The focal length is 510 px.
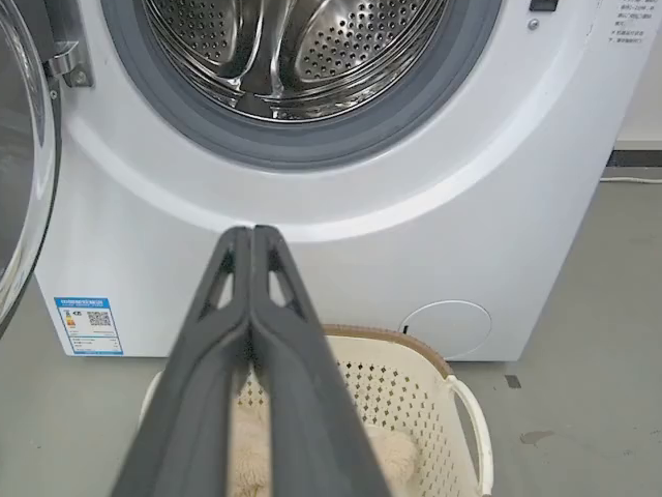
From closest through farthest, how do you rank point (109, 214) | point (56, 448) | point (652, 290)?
point (109, 214) → point (56, 448) → point (652, 290)

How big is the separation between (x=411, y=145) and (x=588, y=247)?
59.9 centimetres

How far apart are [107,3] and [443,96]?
0.315 m

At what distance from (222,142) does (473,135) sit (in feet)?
0.810

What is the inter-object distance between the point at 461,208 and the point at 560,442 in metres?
0.337

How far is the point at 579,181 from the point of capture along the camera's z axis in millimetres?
530

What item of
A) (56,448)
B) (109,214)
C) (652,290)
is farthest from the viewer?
(652,290)

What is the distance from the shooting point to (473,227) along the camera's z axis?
22.03 inches

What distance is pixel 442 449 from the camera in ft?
1.760

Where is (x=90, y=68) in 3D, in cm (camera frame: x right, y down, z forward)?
(-22.0, -16.4, 42.9)

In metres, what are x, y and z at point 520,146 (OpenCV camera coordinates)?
(0.179, -0.097, 0.499)

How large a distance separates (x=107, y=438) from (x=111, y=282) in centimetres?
20.0

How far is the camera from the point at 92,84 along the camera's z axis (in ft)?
1.443

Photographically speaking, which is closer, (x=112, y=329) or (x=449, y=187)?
(x=449, y=187)

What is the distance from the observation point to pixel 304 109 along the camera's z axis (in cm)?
52.6

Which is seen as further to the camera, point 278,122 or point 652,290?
point 652,290

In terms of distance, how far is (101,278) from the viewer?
22.42 inches

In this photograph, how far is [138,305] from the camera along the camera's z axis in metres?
0.602

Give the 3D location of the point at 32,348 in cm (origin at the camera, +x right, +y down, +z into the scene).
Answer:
(-43.8, 14.9, 70.1)

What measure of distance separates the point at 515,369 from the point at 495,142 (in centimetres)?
37.3

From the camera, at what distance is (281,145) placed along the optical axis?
51.1 cm

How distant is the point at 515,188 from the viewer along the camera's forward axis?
1.742 ft

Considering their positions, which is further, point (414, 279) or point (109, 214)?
point (414, 279)
